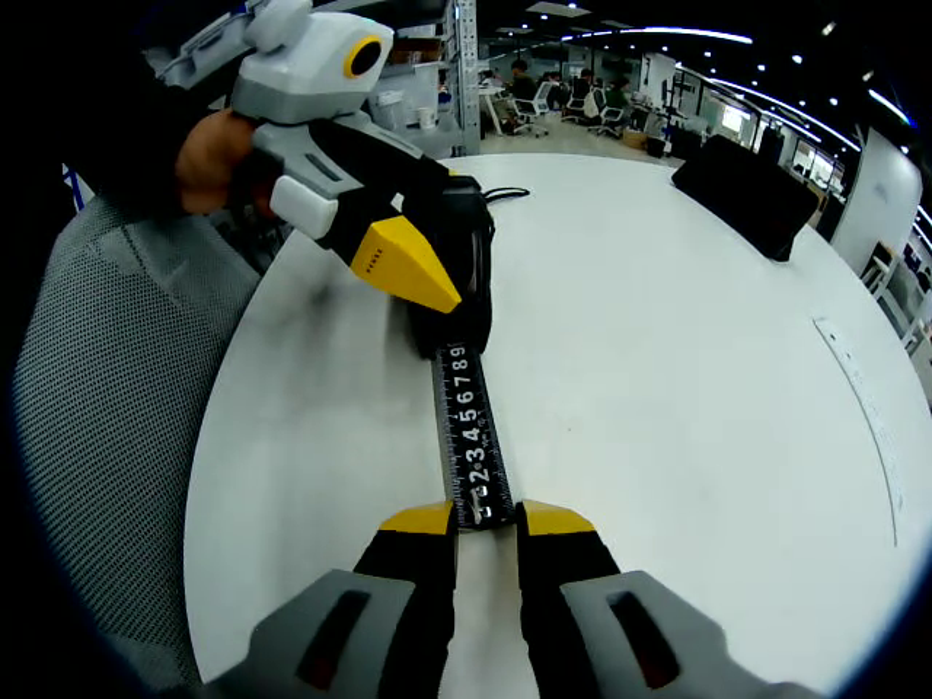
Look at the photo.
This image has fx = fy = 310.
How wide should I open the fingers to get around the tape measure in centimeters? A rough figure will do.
Approximately 2 cm.
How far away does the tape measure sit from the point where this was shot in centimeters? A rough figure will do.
Somewhere near 12 cm.
